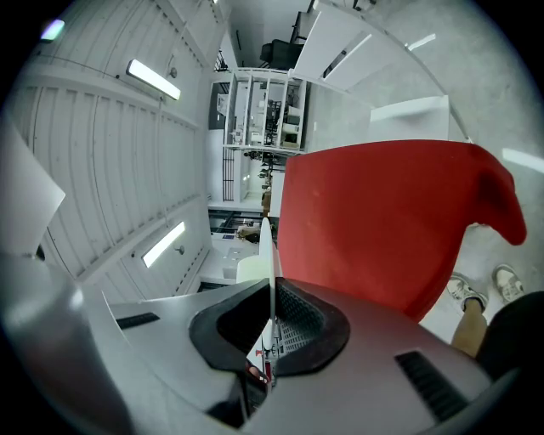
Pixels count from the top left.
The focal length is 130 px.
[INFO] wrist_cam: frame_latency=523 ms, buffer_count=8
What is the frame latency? 523 ms
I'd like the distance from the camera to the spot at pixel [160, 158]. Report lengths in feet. Approx. 5.8 ft.
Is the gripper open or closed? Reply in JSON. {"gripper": "unclear"}
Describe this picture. A sideways fisheye view from a gripper shows a large red surface, a white ceiling with strip lights, shelving in the background, and a person's leg and shoes on a pale floor.
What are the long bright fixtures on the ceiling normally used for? They are used to light up the room.
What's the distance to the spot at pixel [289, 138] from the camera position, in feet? Approx. 8.9 ft.
